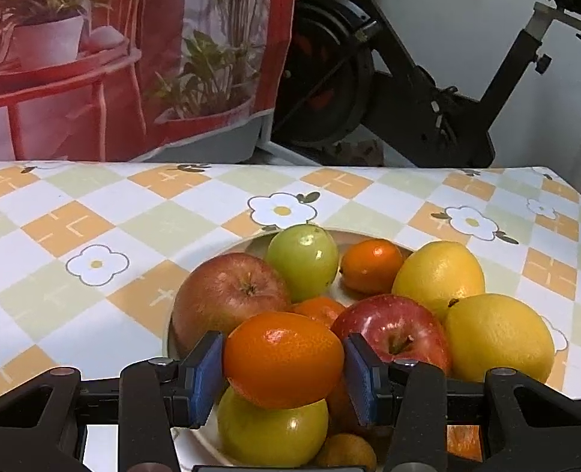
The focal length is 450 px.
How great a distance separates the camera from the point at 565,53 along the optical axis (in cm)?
108.3

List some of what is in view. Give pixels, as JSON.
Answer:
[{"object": "exercise bike", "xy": [411, 71]}]

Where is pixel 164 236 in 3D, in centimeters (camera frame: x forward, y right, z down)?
(32.2, -9.2, 0.0)

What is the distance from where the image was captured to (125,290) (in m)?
0.271

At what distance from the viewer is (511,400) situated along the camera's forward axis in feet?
0.263

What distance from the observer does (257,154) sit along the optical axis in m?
1.397

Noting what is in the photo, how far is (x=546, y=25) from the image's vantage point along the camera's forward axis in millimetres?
877

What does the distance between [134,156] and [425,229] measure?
0.764 meters

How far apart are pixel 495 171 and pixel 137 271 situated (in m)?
0.451

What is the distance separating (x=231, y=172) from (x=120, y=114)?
57.9 centimetres

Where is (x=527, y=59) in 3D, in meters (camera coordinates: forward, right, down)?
(0.934, 0.587, -0.434)

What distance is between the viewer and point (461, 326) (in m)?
0.201

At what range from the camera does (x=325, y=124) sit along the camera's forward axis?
53.53 inches

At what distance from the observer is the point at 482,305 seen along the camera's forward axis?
20.3cm

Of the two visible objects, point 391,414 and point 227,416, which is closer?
point 391,414

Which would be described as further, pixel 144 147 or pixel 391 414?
pixel 144 147

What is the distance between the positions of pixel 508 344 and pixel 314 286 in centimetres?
11.7

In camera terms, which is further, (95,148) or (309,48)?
(309,48)
